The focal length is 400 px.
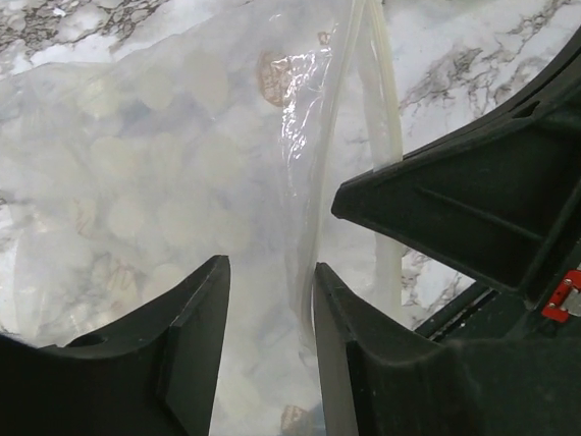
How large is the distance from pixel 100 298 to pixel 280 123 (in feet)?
0.687

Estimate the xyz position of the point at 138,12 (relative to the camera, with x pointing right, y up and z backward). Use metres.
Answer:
(-0.123, 0.166, -0.319)

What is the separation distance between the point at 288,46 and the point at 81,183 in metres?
0.209

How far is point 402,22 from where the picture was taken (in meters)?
0.391

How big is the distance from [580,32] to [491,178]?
0.060 meters

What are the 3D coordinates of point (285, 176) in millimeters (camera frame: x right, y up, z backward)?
(-4, 37, -356)

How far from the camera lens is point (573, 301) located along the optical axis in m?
0.133

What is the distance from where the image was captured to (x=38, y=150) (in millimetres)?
300

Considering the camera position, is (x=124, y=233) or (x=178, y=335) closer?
(x=178, y=335)

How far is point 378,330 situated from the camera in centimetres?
8.3

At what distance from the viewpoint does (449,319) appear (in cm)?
41.6

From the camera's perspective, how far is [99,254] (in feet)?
1.030

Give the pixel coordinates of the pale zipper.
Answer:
[382,146]

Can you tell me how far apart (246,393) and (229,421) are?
0.090ft

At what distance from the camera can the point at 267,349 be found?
14.00 inches

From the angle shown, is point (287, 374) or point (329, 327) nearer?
point (329, 327)

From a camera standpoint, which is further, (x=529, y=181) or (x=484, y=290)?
(x=484, y=290)

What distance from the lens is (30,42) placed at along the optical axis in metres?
0.297
